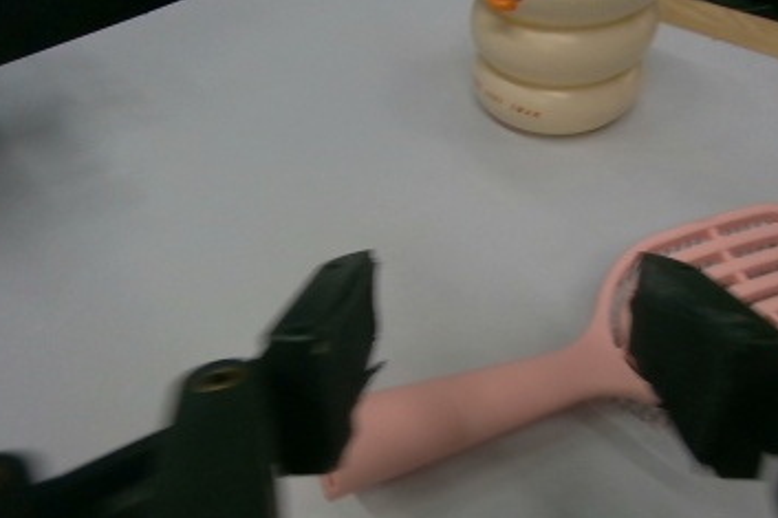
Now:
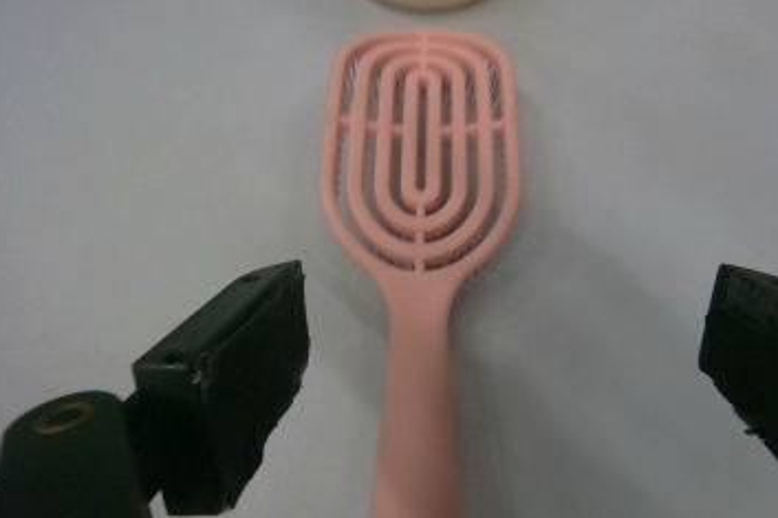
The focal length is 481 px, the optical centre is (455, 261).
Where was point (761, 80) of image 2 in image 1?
out of view
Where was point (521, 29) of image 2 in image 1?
[645, 149]
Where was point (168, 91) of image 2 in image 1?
[342, 205]
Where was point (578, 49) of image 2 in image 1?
[701, 163]
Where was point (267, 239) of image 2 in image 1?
[439, 328]
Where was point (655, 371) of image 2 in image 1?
out of view
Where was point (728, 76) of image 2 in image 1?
out of view
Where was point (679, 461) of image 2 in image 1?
out of view
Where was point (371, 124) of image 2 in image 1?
moved
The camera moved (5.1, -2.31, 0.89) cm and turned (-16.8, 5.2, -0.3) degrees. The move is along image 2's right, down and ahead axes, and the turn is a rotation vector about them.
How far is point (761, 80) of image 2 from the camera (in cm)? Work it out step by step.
Same point in image 1: out of view, so can't triangulate
Depth ≈ 23.2 cm
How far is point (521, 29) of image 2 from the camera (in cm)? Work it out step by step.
Same point in image 1: (645, 149)
Lens distortion: small
Corrected for the turn = (645, 149) rotated by (16.8, -5.2, 0.3) degrees = (616, -8)
Disparity in x = 616 - 521 = 95 px
Pixels from centre = 616 - 455 = 161 px
Depth = (focal length · move right - pixels from centre · move ahead) / disparity = (481 · 5.1 - 161 · 0.89) / 95 = (2453.1 - 143.29) / 95 = 2309.81 / 95 = 24.3 cm
